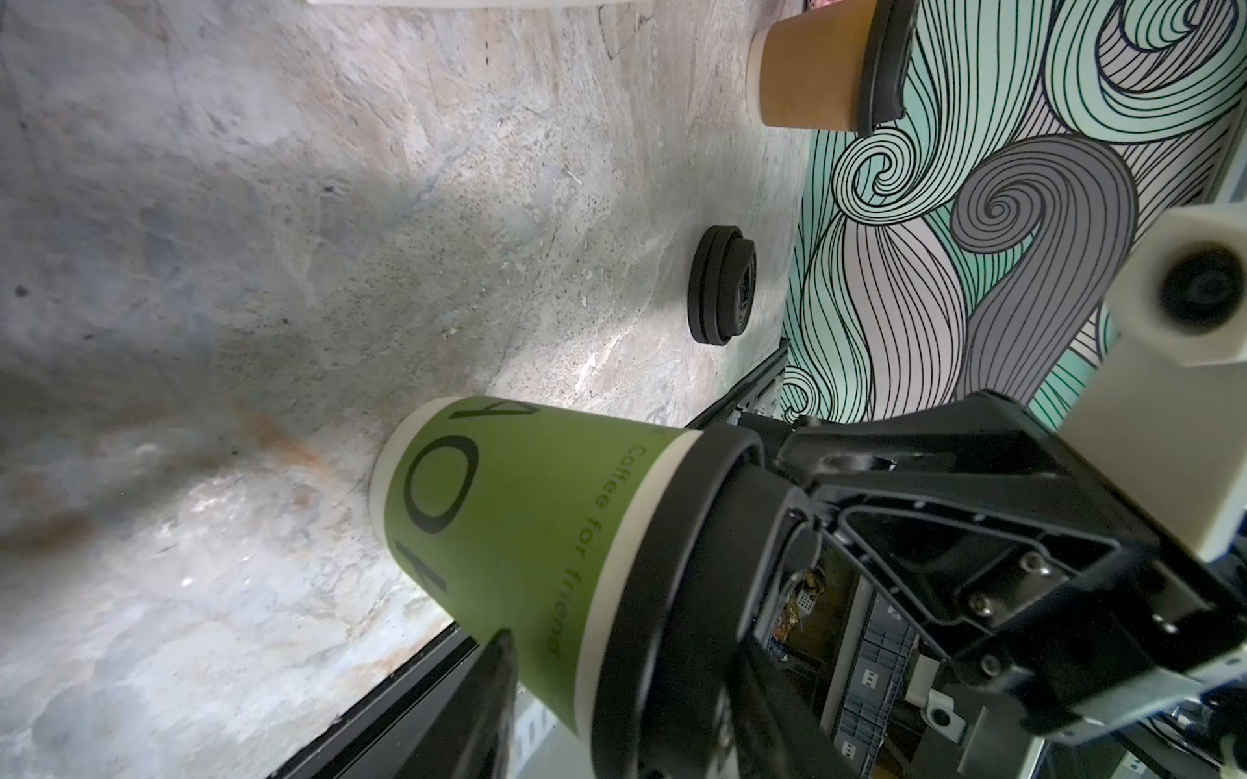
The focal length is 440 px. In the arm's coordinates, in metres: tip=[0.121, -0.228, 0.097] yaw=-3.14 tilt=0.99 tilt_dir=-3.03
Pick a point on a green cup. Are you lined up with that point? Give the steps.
Green cup: pixel (513, 498)
Where the gripper would land, going straight down: (610, 654)
Offset right in the picture ~ 0.009 m (as if seen from straight overhead; perspective puts the point's pixel left of the landing spot)
Offset up in the picture ~ 0.020 m
Picture right, in the arm's axes = (cos(yaw), sin(yaw)) = (cos(-3.14), sin(-3.14)) = (-1.000, -0.002)
Picture up, in the arm's axes = (-sin(yaw), cos(yaw)) = (0.002, -1.000)
Move = offset right * picture right + offset up * picture up = 0.009 * (-1.000, -0.002) + 0.020 * (0.002, -1.000) = (-0.009, -0.020) m
Goal = tip + move = (0.121, -0.228) + (-0.009, -0.020) = (0.112, -0.248) m
Length of the move = sqrt((-0.009)**2 + (-0.020)**2) = 0.022 m
Lined up (within 0.02 m)? 0.022 >= 0.02, so no
